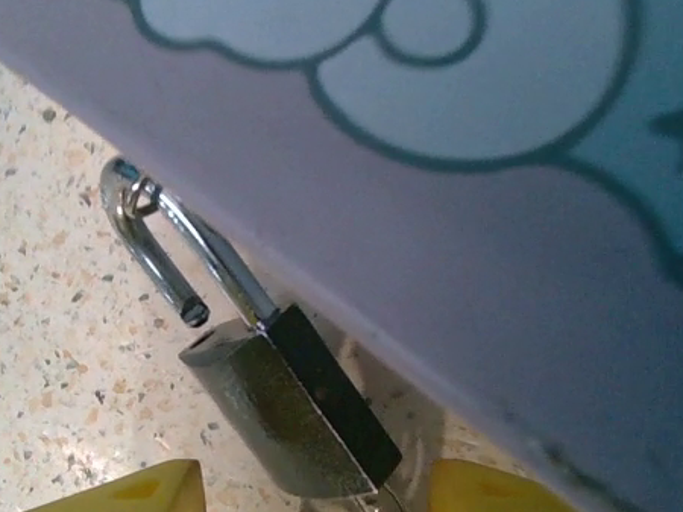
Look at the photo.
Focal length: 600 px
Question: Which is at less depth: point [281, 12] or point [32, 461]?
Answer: point [281, 12]

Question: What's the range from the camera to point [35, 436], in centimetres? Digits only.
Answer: 12.2

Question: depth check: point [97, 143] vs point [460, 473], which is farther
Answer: point [97, 143]

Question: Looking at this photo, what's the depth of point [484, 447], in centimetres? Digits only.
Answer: 10.3

